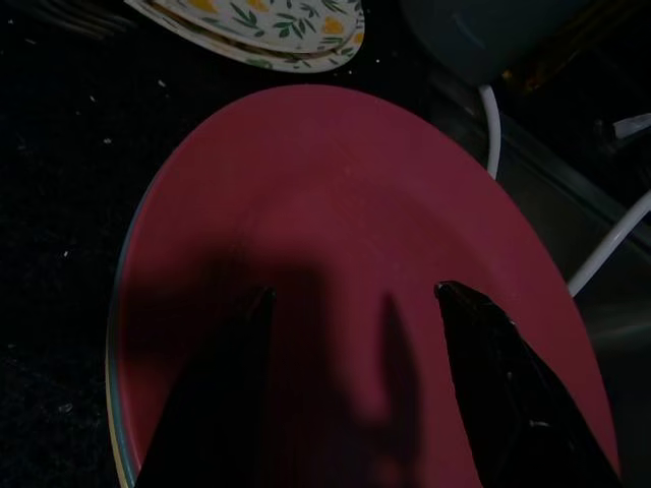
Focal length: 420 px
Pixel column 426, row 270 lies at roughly 188 millimeters from the camera.
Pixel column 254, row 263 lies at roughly 135 millimeters from the camera.
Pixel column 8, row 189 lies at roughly 121 millimeters from the camera.
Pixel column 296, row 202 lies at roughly 157 millimeters from the camera.
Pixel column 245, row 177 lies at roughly 139 millimeters from the camera.
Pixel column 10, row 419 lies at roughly 99 millimeters from the camera.
